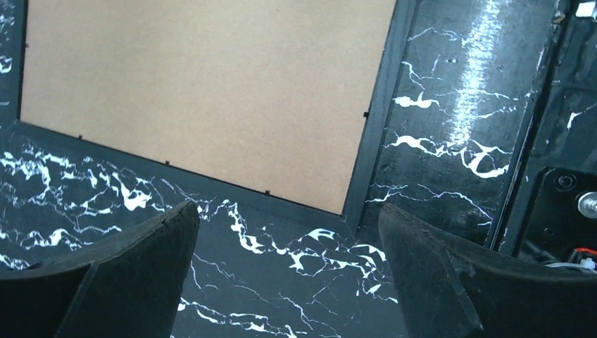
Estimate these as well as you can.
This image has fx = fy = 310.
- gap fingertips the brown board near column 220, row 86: 19.4 cm
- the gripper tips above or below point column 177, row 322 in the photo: above
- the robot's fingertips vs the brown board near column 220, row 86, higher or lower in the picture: lower
